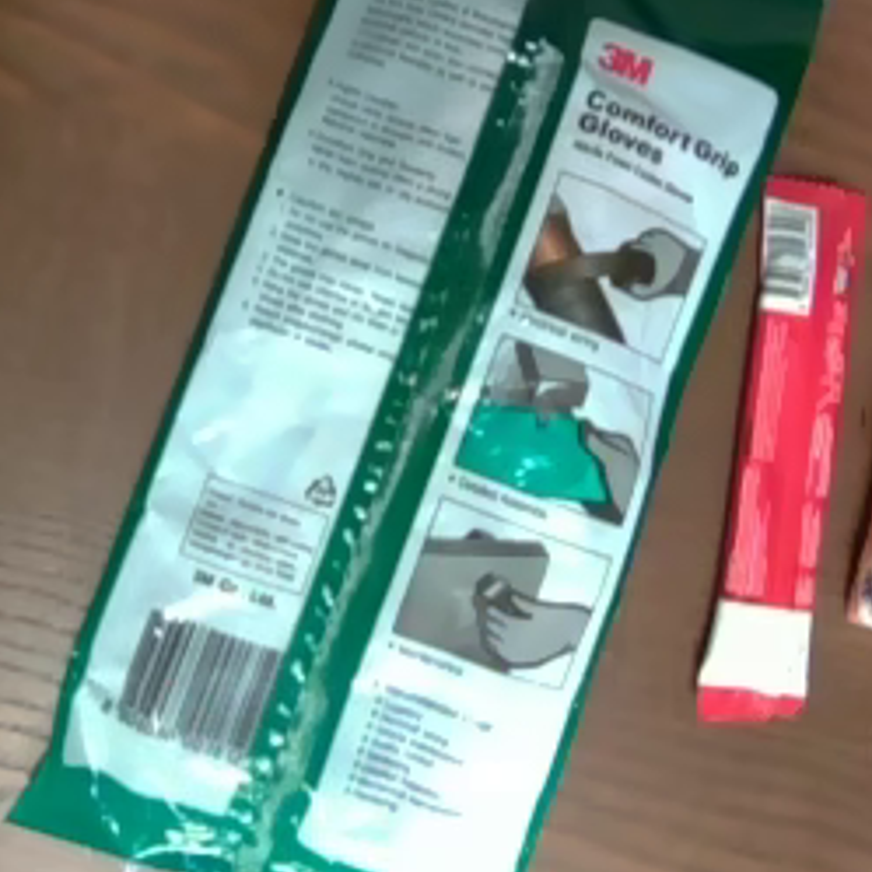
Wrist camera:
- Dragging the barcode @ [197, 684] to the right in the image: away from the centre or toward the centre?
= toward the centre
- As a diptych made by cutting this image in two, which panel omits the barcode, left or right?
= right
